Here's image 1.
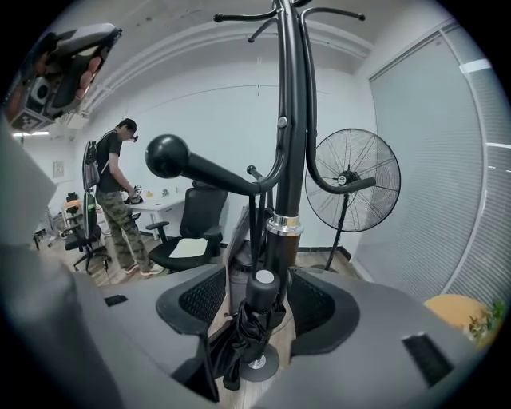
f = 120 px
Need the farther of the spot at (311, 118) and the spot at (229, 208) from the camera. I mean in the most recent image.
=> The spot at (229, 208).
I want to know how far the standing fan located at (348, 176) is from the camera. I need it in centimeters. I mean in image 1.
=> Around 76 cm.
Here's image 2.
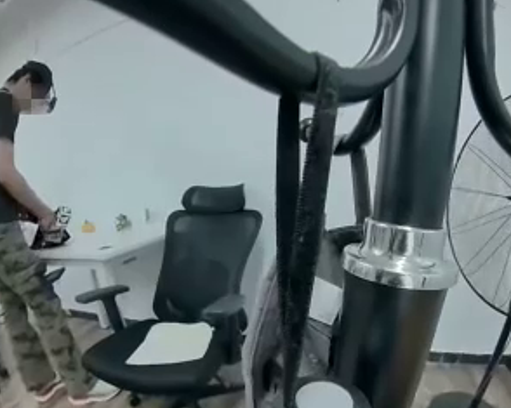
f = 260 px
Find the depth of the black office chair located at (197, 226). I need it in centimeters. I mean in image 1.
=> Around 119 cm.
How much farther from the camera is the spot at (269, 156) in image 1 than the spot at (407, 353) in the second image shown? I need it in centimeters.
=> 121 cm.
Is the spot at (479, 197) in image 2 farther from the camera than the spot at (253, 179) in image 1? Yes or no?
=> No.
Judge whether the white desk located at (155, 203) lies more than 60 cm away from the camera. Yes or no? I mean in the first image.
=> Yes.
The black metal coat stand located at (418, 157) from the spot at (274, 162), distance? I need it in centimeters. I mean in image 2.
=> Around 131 cm.
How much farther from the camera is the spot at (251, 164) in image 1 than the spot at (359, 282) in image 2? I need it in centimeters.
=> 123 cm.
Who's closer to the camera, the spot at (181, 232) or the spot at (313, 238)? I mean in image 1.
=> The spot at (181, 232).
